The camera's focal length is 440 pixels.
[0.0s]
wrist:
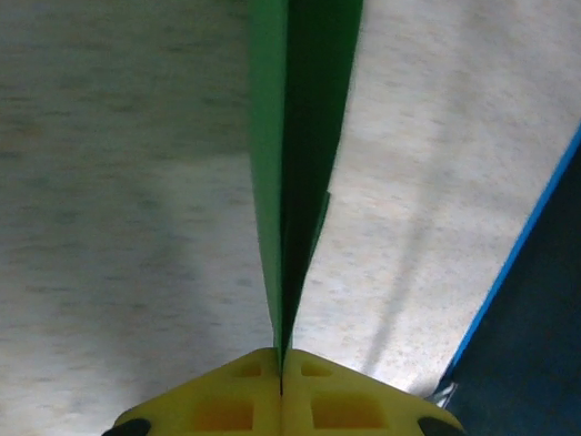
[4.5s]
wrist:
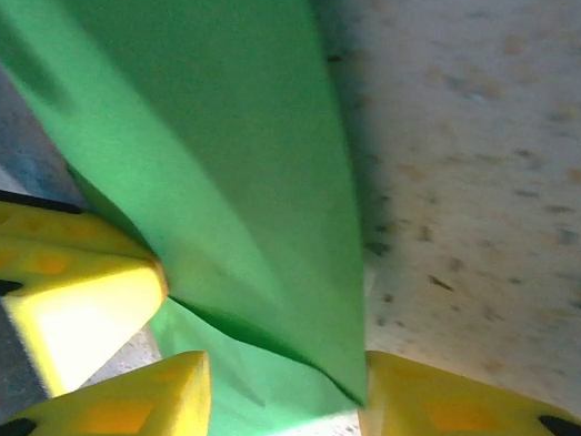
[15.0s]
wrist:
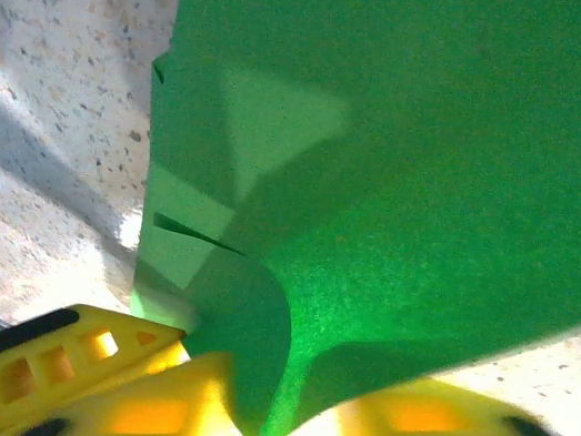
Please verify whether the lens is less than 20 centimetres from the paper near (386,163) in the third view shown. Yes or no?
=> Yes
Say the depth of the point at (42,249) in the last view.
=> Close to 19 centimetres.
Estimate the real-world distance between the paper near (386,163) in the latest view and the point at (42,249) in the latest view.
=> I'd say 17 centimetres.
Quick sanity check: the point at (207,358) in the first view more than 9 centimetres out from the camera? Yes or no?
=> Yes
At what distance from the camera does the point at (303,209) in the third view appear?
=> Somewhere near 10 centimetres.
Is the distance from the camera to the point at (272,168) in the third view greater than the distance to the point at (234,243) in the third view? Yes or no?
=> No
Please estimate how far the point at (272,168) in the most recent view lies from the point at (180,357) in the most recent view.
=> My estimate is 9 centimetres.
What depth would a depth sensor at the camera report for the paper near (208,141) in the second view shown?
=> About 9 centimetres from the camera.
